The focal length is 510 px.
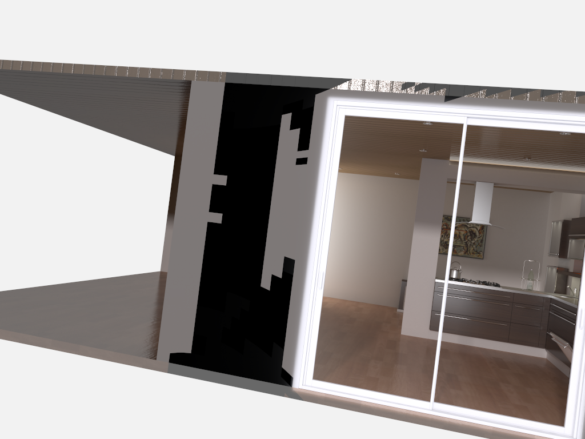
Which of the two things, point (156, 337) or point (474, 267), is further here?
point (474, 267)

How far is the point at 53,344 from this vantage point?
16.7 feet

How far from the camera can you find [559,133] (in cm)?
516

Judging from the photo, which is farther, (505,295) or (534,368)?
(505,295)

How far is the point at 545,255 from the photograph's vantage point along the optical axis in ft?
32.2

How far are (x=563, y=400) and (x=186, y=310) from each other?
3.91m

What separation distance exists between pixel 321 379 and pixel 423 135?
10.1 feet

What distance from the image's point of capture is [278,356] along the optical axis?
4575mm

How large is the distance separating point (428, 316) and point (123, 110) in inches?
208

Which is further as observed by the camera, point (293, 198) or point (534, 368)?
point (534, 368)

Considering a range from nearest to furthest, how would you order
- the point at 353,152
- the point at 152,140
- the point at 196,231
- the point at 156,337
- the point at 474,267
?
1. the point at 196,231
2. the point at 156,337
3. the point at 353,152
4. the point at 152,140
5. the point at 474,267

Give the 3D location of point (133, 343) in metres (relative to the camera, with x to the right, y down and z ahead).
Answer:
(-1.68, 1.30, 5.34)

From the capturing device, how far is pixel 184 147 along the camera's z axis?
191 inches

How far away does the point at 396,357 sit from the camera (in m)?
6.15

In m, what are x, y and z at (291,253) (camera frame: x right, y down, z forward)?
(-0.01, 0.31, 4.59)

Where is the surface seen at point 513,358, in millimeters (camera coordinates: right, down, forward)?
(3037, 1905, 6968)

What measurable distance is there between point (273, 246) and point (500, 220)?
7069 mm

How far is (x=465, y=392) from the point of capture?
5.02m

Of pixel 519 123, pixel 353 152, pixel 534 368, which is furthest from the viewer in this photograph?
pixel 353 152

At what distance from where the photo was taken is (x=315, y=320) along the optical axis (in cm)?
454

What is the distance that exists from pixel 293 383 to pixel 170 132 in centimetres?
514

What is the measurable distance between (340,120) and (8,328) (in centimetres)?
402

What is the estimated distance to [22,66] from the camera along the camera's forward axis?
5.31 metres
